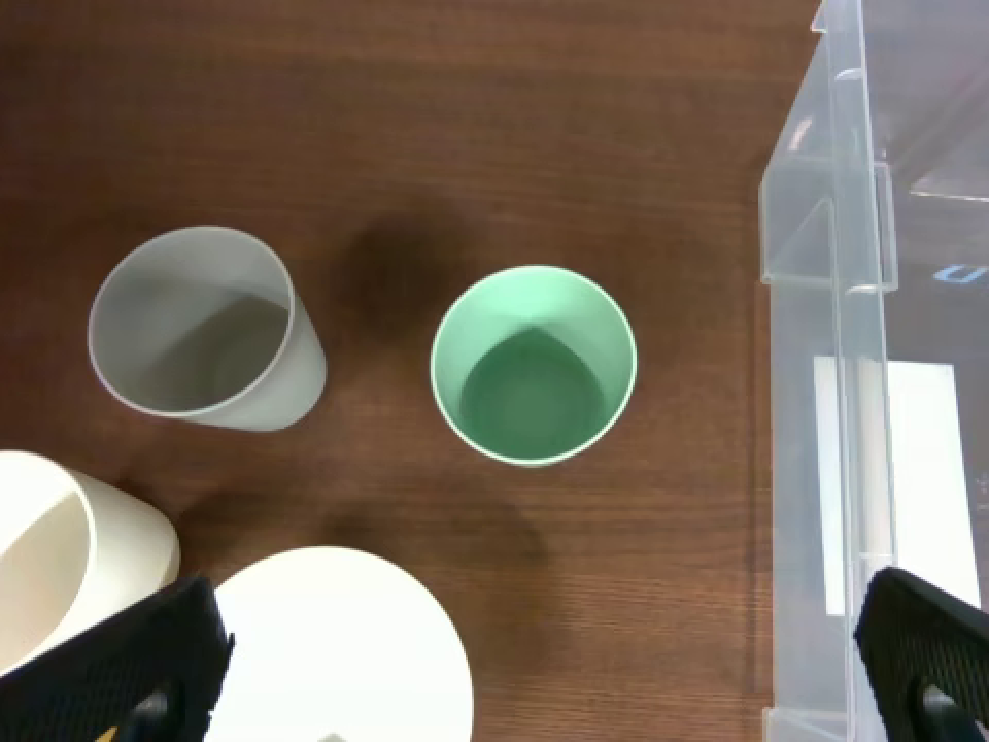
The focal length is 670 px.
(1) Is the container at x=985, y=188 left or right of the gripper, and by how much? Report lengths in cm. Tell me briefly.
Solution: Around 24.0cm to the right.
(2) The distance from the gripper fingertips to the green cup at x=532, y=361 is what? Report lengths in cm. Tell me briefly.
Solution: Around 23.7cm to the green cup at x=532, y=361.
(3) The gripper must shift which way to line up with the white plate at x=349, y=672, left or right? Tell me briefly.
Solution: Left, no doubt.
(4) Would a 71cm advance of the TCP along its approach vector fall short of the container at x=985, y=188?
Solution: nope
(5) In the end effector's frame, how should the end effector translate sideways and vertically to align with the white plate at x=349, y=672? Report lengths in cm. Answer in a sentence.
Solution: Shift 8.8cm to the left and 17.5cm down.
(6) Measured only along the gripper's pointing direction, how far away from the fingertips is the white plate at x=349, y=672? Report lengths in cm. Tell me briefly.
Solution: 13.4cm along the approach axis.
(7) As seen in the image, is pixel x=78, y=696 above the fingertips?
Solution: Nope.
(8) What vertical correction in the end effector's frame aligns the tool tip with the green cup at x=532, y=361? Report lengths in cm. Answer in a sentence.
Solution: Shift 6.8cm down.
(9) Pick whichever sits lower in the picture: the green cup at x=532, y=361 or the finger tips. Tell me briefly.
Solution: In the picture, the finger tips appear lower than the green cup at x=532, y=361.
